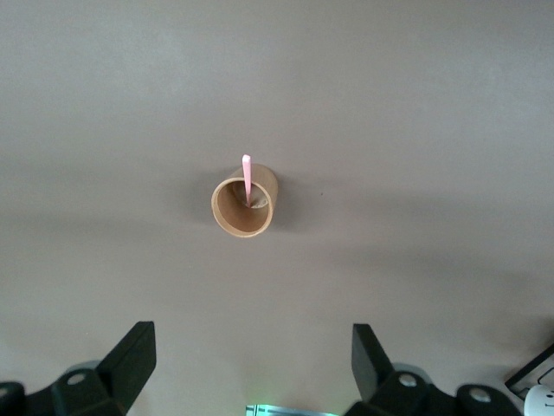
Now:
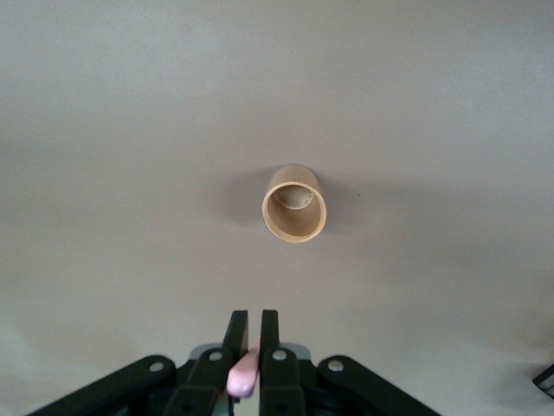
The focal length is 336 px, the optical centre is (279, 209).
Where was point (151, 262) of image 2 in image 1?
[122, 259]
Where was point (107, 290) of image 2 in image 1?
[82, 287]
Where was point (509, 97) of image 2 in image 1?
[463, 98]
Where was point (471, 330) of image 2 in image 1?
[439, 332]
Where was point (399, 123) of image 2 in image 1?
[356, 124]
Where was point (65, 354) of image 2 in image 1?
[42, 350]
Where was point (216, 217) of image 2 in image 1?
[183, 216]
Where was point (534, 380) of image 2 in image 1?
[506, 382]
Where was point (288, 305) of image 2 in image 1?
[256, 304]
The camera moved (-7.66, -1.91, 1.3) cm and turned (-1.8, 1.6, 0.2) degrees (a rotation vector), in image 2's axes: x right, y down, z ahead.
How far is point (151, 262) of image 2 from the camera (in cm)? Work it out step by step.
In image 1: (122, 259)
Lens distortion: small
With the camera's turn undone = (122, 259) rotated by (1.8, -1.6, -0.2) degrees = (111, 249)
Shift in x = 111 - 151 = -40 px
Pixels from centre = 111 - 279 = -168 px
Depth = (focal length · move right - pixels from centre · move ahead) / shift = (336 · (-7.66) - (-168) · 1.3) / (-40) = (-2573.76 - (-218.4)) / (-40) = -2355.36 / (-40) = 58.9 cm
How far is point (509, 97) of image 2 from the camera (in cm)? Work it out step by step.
In image 1: (463, 98)
Lens distortion: small
With the camera's turn undone = (463, 98) rotated by (1.8, -1.6, -0.2) degrees = (452, 87)
Shift in x = 452 - 509 = -57 px
Pixels from centre = 452 - 279 = 173 px
Depth = (focal length · move right - pixels from centre · move ahead) / shift = (336 · (-7.66) - 173 · 1.3) / (-57) = (-2573.76 - 224.9) / (-57) = -2798.66 / (-57) = 49.1 cm
